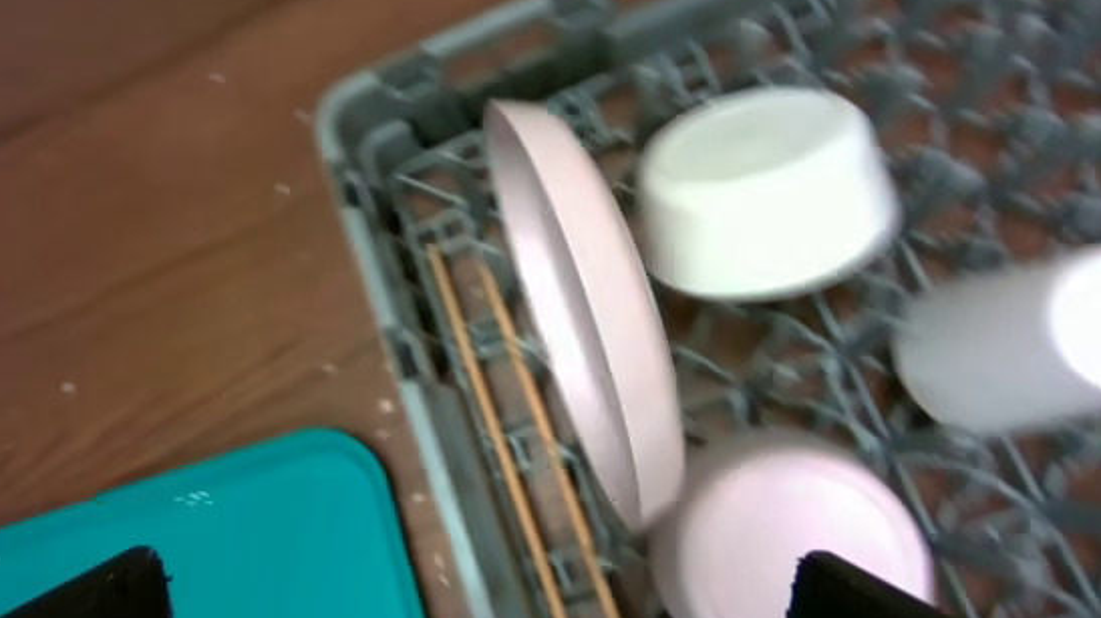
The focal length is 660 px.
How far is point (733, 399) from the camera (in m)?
0.365
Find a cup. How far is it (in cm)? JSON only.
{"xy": [1025, 339], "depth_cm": 24.8}
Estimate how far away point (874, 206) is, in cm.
27.9
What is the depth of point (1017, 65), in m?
0.360
